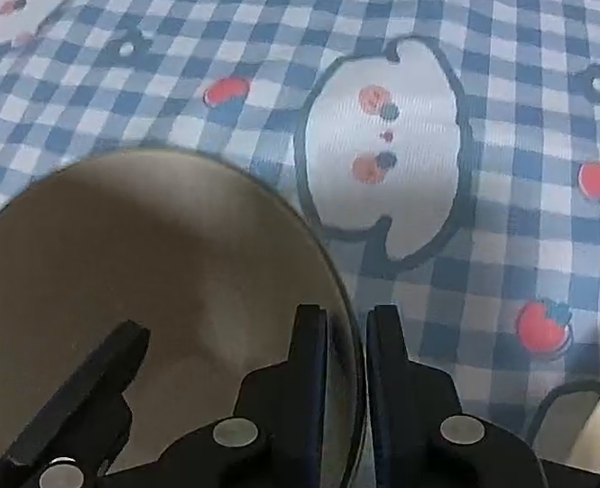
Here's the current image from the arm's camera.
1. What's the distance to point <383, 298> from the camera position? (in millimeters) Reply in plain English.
I'd estimate 219 millimeters.
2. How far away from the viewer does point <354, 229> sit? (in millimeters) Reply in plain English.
I'd estimate 233 millimeters.
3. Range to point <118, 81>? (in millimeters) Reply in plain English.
Depth: 281 millimeters.
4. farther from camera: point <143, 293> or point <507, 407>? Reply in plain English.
That would be point <507, 407>.
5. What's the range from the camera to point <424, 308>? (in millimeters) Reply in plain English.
That's 215 millimeters.
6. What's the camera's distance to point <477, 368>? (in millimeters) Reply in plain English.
The camera is 202 millimeters from point <477, 368>.
